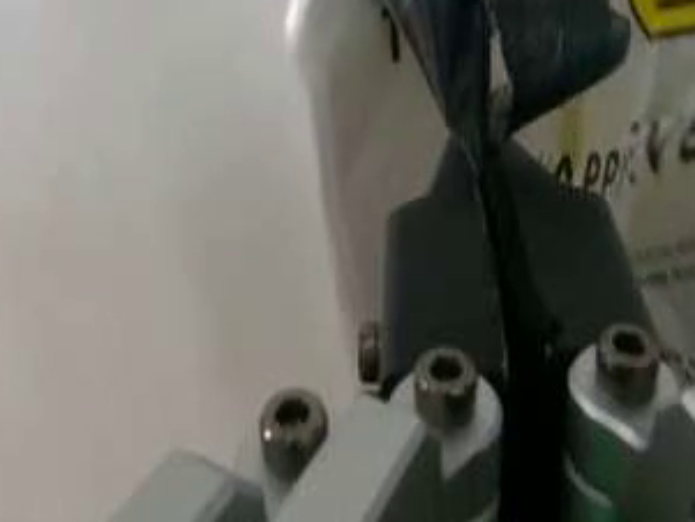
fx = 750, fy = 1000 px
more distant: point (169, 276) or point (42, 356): Point (42, 356).
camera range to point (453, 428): 89 millimetres.
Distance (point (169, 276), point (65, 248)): 120 millimetres.
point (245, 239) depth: 584 millimetres.
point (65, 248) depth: 692 millimetres.
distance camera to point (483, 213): 121 millimetres.
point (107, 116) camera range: 616 millimetres.
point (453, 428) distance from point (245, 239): 504 millimetres.
